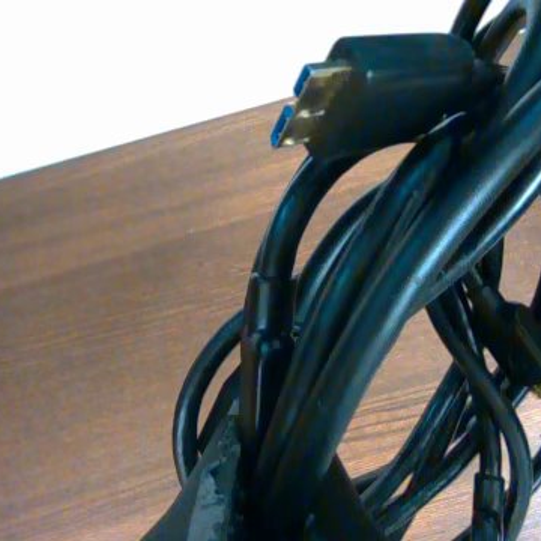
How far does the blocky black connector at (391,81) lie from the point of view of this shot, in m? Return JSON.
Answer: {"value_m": 0.070}
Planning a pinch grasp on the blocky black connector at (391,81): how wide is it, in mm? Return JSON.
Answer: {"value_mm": 16}
